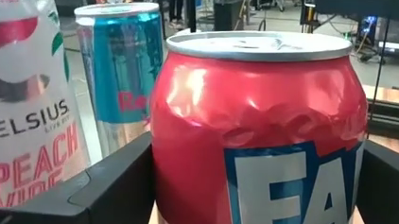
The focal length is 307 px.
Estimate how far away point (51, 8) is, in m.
0.133
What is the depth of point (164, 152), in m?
0.078
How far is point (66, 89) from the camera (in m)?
0.144
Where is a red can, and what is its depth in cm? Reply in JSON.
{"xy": [258, 146], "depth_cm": 6.6}
